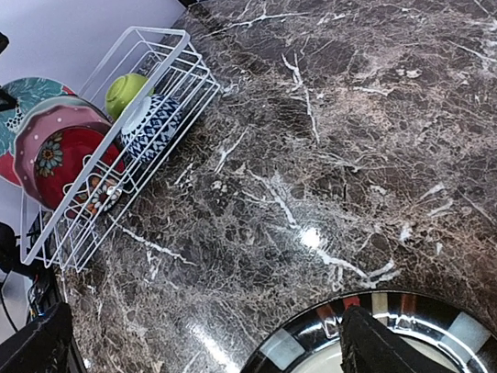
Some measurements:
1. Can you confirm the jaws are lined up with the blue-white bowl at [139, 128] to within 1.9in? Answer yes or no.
No.
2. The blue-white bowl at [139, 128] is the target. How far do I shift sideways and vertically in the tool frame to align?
Shift 9.5cm left and 5.0cm down.
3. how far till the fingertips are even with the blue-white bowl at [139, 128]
Something like 35.5cm.
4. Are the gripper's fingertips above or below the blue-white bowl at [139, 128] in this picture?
In the picture, the gripper's fingertips are below the blue-white bowl at [139, 128].
